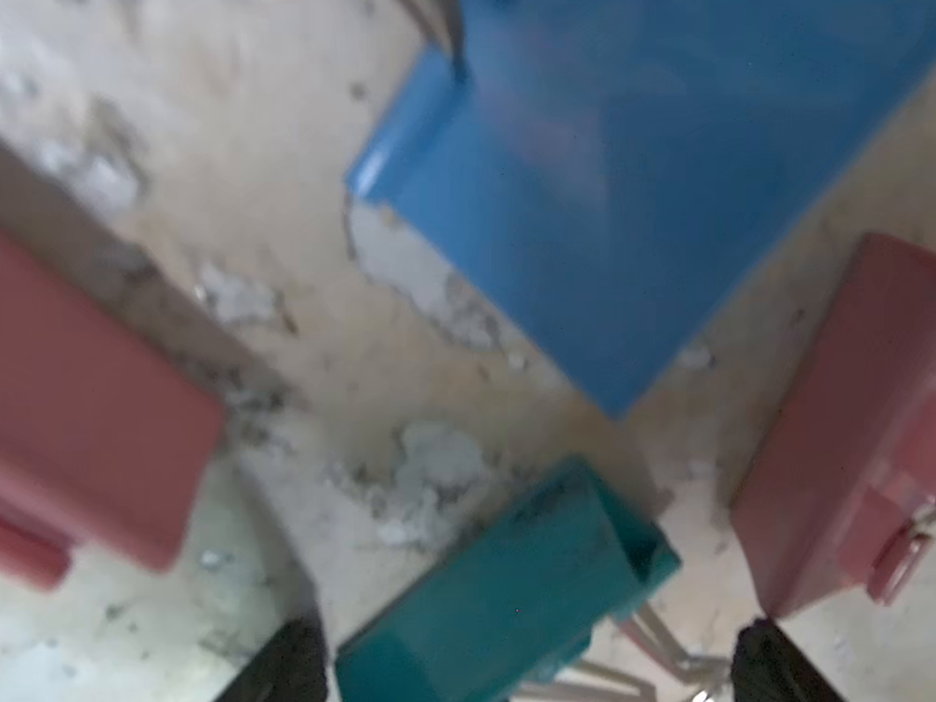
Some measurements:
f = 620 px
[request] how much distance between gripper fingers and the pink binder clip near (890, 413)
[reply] 6.0 cm
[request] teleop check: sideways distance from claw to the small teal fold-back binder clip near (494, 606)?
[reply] Left: 0.6 cm
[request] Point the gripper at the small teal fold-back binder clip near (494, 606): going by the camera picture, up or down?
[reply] Up
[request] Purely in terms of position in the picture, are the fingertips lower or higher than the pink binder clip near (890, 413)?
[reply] Lower
